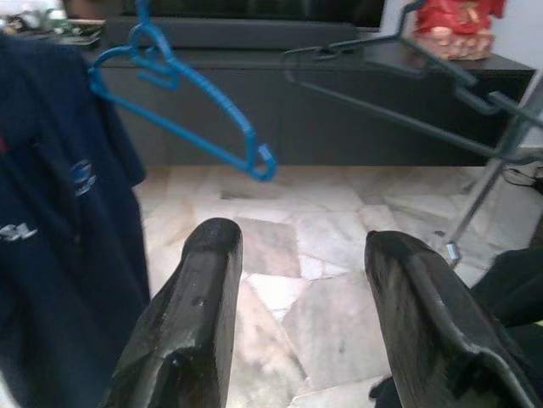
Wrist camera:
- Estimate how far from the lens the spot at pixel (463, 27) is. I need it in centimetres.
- It's roughly 102.7 centimetres from the lens.
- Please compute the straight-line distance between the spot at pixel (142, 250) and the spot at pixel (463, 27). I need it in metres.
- My estimate is 1.109 metres.
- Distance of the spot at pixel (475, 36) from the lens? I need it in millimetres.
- Approximately 1032 millimetres.
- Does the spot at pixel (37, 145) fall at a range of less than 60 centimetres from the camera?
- Yep.
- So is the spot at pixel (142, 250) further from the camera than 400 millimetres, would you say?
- Yep.
